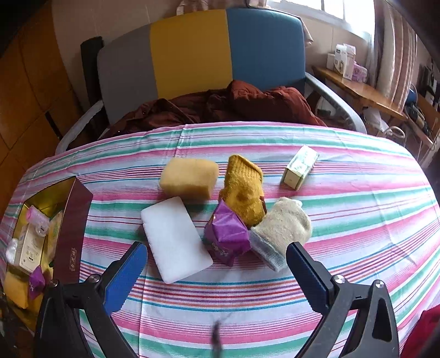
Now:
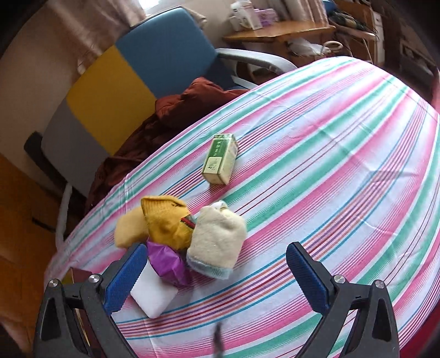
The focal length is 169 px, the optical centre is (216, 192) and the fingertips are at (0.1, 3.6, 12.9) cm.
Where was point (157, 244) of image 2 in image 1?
[227, 207]
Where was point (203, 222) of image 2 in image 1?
[285, 210]
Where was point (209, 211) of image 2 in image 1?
[293, 204]
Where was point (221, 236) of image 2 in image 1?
[298, 230]
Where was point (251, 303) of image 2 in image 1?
[284, 302]
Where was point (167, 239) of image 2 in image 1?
[238, 207]
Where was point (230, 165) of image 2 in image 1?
[305, 177]
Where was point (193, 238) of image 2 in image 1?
[266, 219]
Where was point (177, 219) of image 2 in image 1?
[258, 194]
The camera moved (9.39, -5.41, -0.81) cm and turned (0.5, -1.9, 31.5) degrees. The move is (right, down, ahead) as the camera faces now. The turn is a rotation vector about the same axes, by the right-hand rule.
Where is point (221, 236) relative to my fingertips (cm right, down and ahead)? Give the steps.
Same point in image 1: (298, 230)
Lens distortion: too large to triangulate
Depth by eye: about 16.3 cm
Right of the camera: about 0.5 cm
Down from the camera: about 4.4 cm
Offset = (right, down, depth) - fingertips = (0.5, 4.4, 16.3) - (0.1, 3.6, 12.9) = (0.4, 0.8, 3.4) cm
Between the fingers? no
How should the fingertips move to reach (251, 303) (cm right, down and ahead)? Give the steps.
Same point in image 1: (284, 302)
Lens distortion: too large to triangulate
Depth by eye: about 15.1 cm
Right of the camera: about 3.8 cm
Down from the camera: about 11.9 cm
Offset = (right, down, depth) - fingertips = (3.8, 11.9, 15.1) - (0.1, 3.6, 12.9) = (3.7, 8.3, 2.2) cm
Between the fingers? no
